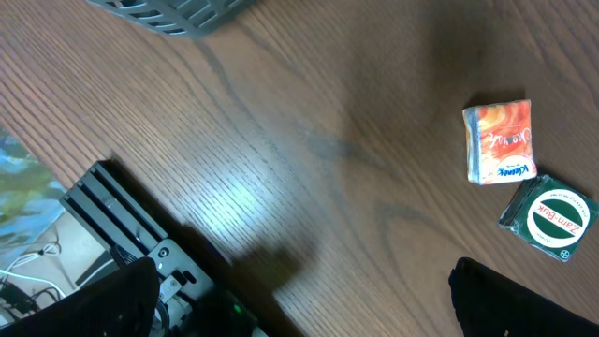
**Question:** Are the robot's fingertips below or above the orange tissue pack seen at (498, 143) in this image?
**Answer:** below

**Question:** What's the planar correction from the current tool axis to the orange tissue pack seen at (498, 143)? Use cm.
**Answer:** 17.8 centimetres right, then 2.7 centimetres down

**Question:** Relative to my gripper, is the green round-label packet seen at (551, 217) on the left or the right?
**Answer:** right

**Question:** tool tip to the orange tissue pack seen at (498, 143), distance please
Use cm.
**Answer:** about 25.8 centimetres

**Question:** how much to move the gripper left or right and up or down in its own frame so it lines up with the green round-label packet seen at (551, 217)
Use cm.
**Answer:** 23.5 centimetres right, then 9.3 centimetres down

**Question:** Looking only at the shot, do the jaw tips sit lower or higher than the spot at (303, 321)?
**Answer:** higher

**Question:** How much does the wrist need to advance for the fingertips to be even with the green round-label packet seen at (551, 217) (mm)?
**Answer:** about 163 millimetres

